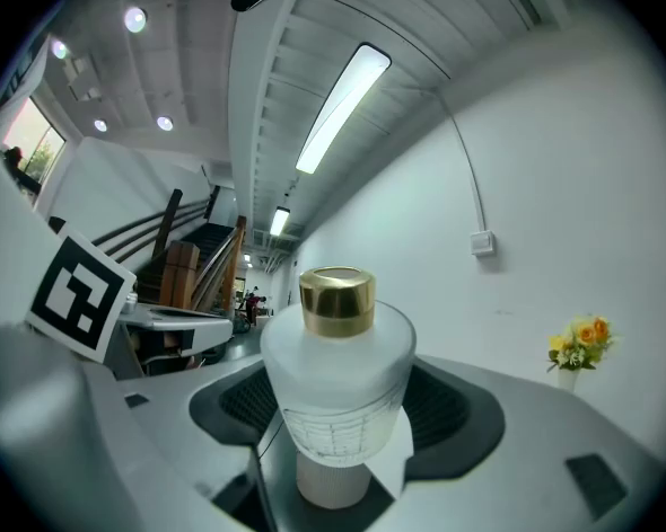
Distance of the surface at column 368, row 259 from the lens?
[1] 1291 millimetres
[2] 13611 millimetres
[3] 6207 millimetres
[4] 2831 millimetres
1
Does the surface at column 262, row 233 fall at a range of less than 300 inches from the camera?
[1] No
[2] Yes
2
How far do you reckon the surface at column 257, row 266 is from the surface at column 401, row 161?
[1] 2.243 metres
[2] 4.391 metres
2
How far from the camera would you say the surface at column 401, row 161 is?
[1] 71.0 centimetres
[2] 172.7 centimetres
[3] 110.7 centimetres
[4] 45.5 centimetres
3
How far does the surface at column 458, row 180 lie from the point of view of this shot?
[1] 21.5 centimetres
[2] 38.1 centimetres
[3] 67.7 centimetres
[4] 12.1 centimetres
3
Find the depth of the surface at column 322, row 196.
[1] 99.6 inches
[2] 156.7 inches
1
